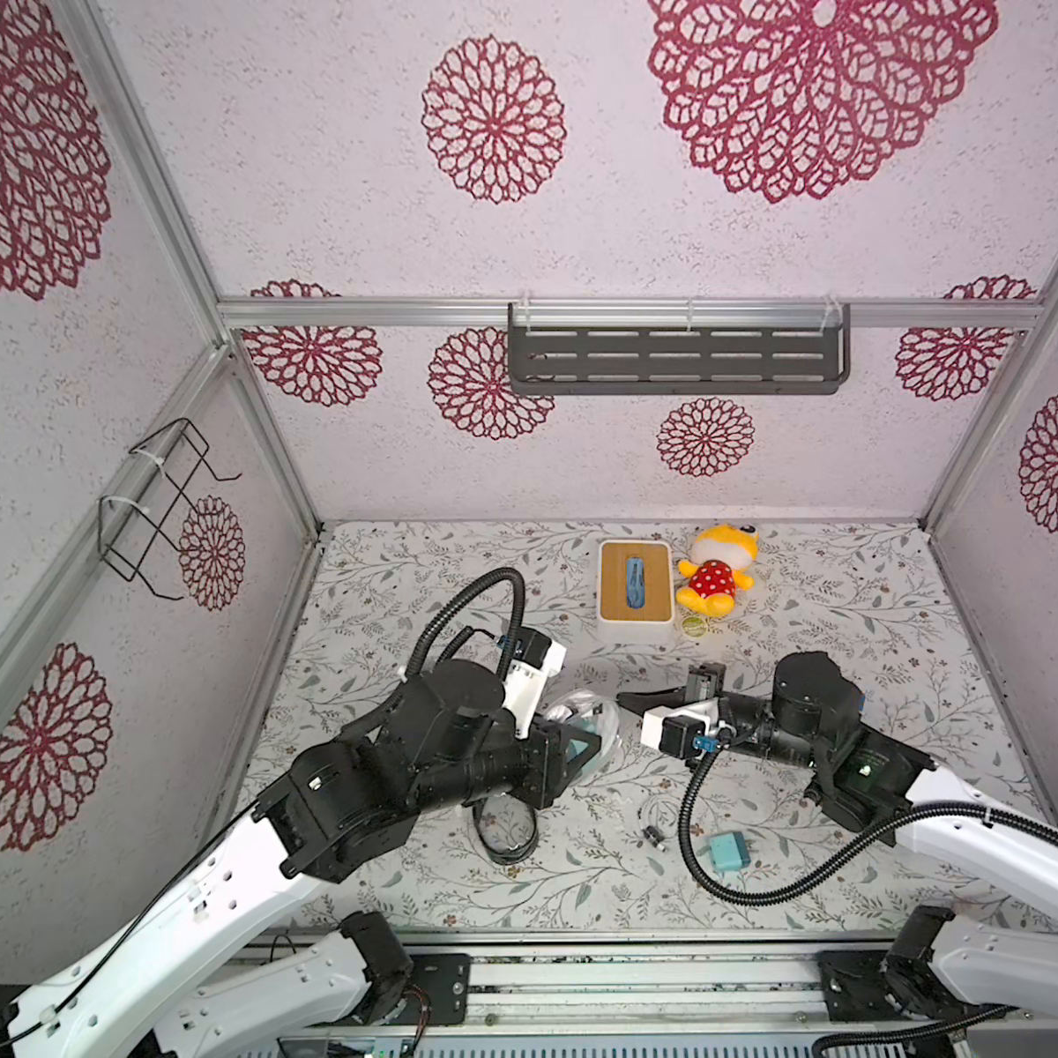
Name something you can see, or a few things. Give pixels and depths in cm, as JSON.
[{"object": "teal charger cube", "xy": [728, 851], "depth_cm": 84.4}, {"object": "yellow plush toy", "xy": [711, 571], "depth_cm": 108.3}]
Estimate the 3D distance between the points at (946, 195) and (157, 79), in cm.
95.9
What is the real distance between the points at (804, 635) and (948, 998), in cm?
54.8
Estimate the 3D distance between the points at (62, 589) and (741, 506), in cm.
103.7
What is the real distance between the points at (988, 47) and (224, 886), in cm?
108.8
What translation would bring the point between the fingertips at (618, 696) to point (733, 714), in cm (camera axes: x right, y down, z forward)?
10.5, 0.6, -6.2
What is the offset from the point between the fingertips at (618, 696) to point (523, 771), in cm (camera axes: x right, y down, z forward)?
-8.6, 4.3, -12.0
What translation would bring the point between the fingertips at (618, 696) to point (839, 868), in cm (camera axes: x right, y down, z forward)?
16.9, 10.8, -16.0
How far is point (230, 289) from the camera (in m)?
0.932
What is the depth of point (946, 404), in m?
1.093
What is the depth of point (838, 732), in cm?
54.8
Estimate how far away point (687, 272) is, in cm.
92.0
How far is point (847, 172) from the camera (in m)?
0.827
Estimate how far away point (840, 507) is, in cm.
126.9
